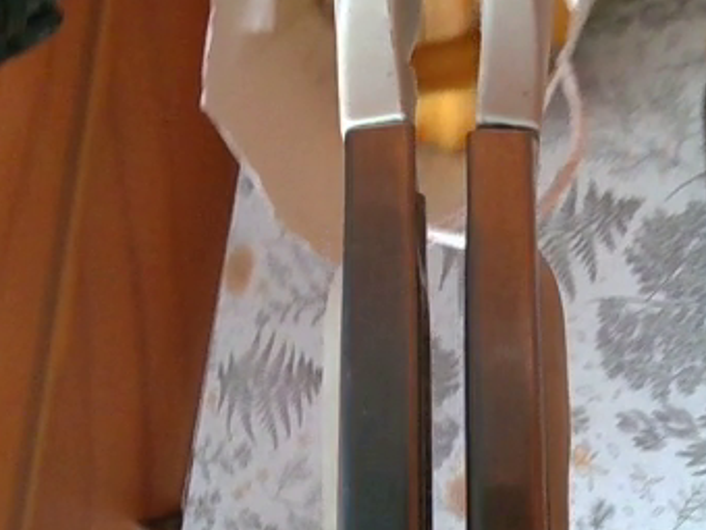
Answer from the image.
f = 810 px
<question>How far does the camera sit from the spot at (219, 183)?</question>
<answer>812 millimeters or so.</answer>
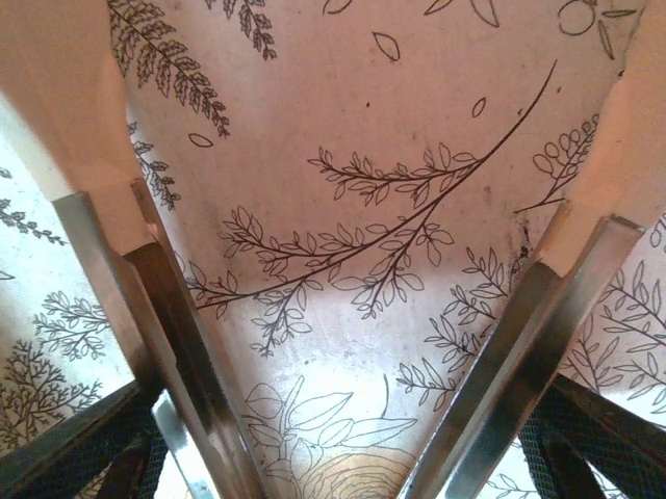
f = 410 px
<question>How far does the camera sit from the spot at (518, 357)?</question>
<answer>81 millimeters or so.</answer>
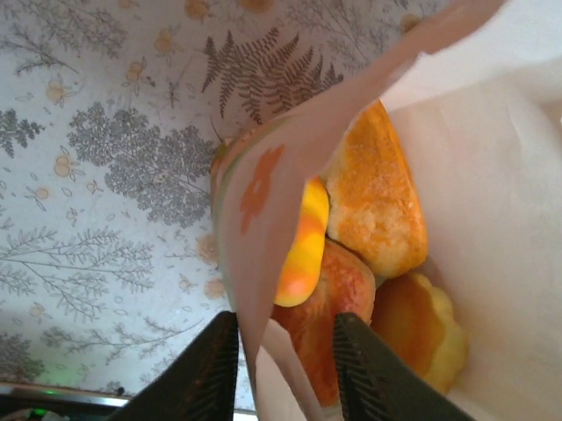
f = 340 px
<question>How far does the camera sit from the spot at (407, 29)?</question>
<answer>365 millimeters or so.</answer>
